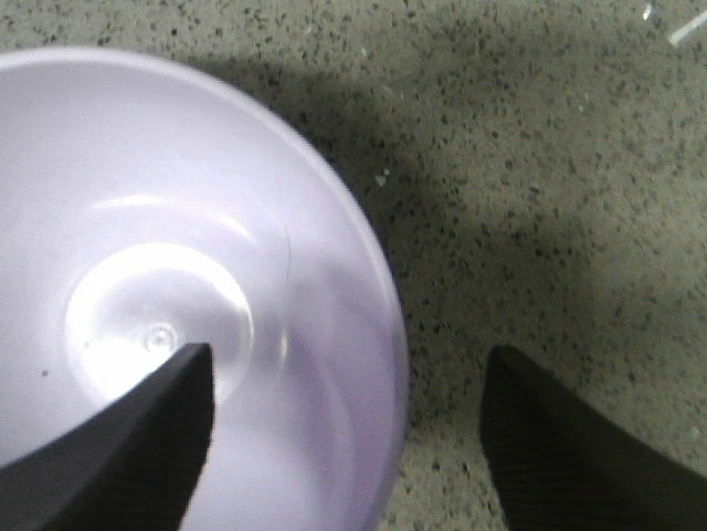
From the viewpoint of this photo, the point at [558, 90] is 18 centimeters away.
The z-distance from the camera to the point at [243, 23] is 17 centimeters.
From the viewpoint of this photo, the point at [114, 302] is 16 centimeters away.
From the camera's viewpoint, the closer of the point at [94, 113] and the point at [444, 170] is the point at [94, 113].
The vector from the point at [114, 302] to the point at [94, 113] has a length of 6 centimeters.
The point at [155, 272] lies at roughly 16 centimeters from the camera.
